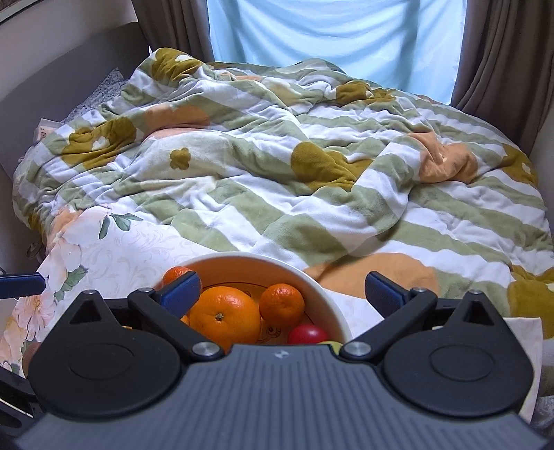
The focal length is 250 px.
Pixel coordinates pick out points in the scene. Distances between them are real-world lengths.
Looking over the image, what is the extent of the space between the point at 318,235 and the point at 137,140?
28.28 inches

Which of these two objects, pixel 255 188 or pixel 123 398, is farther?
pixel 255 188

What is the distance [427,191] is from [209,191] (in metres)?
0.52

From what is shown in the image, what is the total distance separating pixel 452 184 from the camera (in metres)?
0.55

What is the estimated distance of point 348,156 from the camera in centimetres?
62.6

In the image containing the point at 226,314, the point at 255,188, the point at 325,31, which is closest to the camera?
the point at 226,314

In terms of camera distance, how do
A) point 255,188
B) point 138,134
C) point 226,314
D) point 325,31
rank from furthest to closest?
point 325,31 → point 138,134 → point 255,188 → point 226,314

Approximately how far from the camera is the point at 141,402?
3.5 cm

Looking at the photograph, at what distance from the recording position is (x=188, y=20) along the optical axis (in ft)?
3.25

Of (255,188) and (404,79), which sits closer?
(255,188)

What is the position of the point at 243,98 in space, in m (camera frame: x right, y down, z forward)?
(-0.112, -0.351, 0.733)

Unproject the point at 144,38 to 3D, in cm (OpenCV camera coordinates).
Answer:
(-81.0, -103.7, 112.0)

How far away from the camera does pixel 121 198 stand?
1.989ft

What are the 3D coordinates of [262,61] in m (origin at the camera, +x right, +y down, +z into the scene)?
(-0.095, -0.825, 1.240)

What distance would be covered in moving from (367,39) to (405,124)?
2.010ft

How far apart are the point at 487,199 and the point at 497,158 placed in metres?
0.20

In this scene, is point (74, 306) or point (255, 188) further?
point (255, 188)

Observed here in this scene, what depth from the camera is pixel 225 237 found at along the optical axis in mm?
464

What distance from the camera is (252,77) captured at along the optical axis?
0.84 m

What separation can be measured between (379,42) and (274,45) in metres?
0.54

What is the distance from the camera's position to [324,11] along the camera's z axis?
0.93 m

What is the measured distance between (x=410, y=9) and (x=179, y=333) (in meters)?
1.30

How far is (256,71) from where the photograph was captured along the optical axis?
102.3 cm
